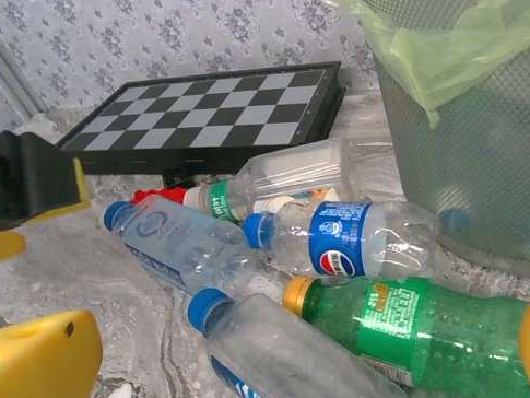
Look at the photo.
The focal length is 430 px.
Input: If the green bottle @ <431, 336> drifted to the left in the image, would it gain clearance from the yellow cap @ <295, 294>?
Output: No
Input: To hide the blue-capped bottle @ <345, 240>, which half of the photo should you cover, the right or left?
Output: Right
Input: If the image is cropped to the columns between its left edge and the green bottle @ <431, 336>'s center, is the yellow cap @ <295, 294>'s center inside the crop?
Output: Yes
